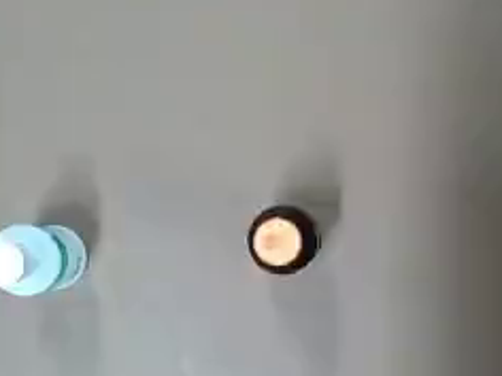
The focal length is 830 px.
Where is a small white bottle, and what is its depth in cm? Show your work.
Pixel: (26, 260)
Edges: (31, 226), (31, 294)
Span in pixels = 294 - 226 = 68 px
Real span ~ 4.5 cm
Distance = focal length * real span / span in pixels = 830 * 4.5 / 68 = 54.9 cm
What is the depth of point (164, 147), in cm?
59.5
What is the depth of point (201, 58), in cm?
59.1
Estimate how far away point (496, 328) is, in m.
0.611
